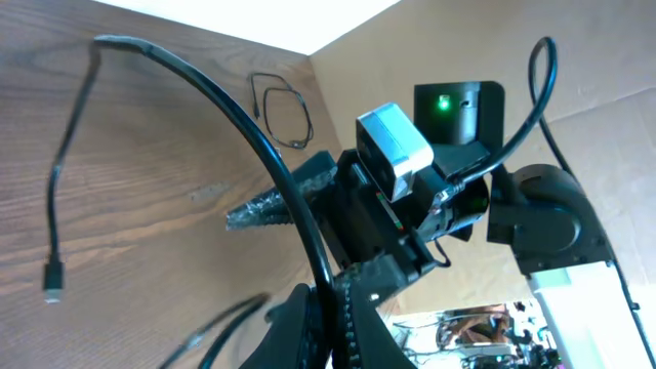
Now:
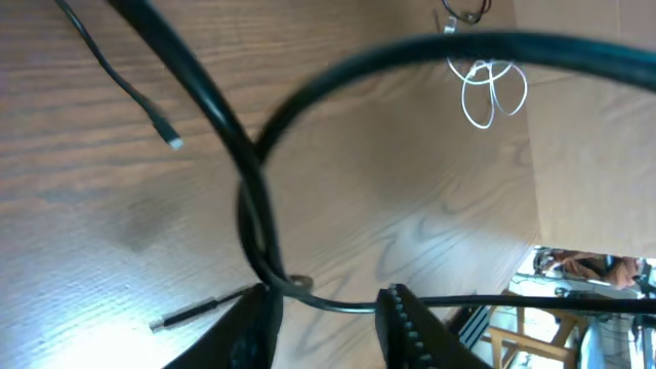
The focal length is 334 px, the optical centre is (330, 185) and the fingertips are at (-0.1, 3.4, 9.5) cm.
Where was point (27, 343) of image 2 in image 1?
out of view
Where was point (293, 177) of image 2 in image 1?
[138, 284]
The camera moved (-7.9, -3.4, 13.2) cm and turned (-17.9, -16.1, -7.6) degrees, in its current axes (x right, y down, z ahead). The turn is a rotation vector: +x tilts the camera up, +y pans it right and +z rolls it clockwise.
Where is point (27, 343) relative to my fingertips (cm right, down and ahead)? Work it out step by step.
Match in image 1: out of view, so can't triangulate
Estimated depth ≈ 21.5 cm
Right of the camera ≈ -19.7 cm
Down from the camera ≈ 10.3 cm
From the fingertips = (right, down, depth) − fingertips = (-19.7, 10.3, 21.5) − (-0.1, 3.4, 9.5) = (-19.6, 6.9, 12.0) cm
Would closing now pinch that exact spot? no
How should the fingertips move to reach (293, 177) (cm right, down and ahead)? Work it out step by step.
Match in image 1: (138, 284)
Lens distortion: small
Without the rotation = (138, 284) rotated by (17.9, 16.1, 7.6) degrees = (249, 155)
Disparity in x = 249 − 293 = -44 px
Pixels from centre = 249 − 330 = -81 px
Depth = (focal length × move right − pixels from centre × move ahead) ÷ disparity = (334 × (-7.9) − (-81) × 13.2) ÷ (-44) = (-2638.6 − (-1069.2)) ÷ (-44) = -1569.4 ÷ (-44) = 35.7 cm
Right of the camera = (x − centre x) × depth ÷ focal length = (293 − 330) × 35.7 ÷ 334 = -4.0 cm
Down from the camera = (y − centre y) × depth ÷ focal length = (177 − 185) × 35.7 ÷ 334 = -0.9 cm
From the fingertips = (right, down, depth) − fingertips = (-4.0, -0.9, 35.7) − (-0.1, 3.4, 9.5) = (-3.9, -4.3, 26.2) cm
Would closing now pinch that exact spot? no
